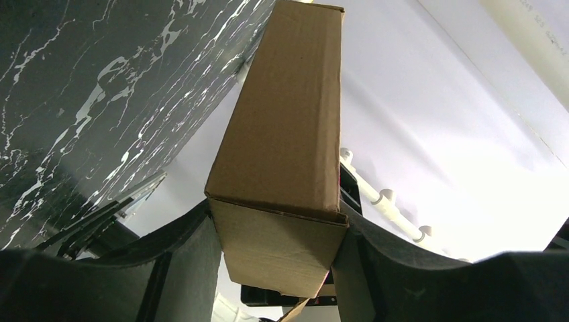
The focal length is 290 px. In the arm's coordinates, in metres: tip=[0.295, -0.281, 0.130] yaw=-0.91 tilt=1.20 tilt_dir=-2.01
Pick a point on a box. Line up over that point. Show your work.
Box: at (271, 187)
Spot straight below the gripper: (80, 44)
Offset right in the picture: about 0.017 m
Offset up in the picture: about 0.044 m (as if seen from straight overhead; perspective puts the point's pixel below the landing spot)
Picture right, in the arm's axes = (cos(yaw), sin(yaw)) = (cos(-0.91), sin(-0.91)) = (0.614, -0.790)
Picture up, in the arm's axes = (-sin(yaw), cos(yaw)) = (0.790, 0.614)
Move = offset right * picture right + offset up * picture up = 0.017 * (0.614, -0.790) + 0.044 * (0.790, 0.614) = (0.045, 0.014) m
New position = tip + move = (0.295, -0.281) + (0.045, 0.014) = (0.340, -0.267) m
Distance to move = sqrt(0.045^2 + 0.014^2) = 0.047 m
Lined up before moving (within 0.02 m)? 0.047 >= 0.02, so no
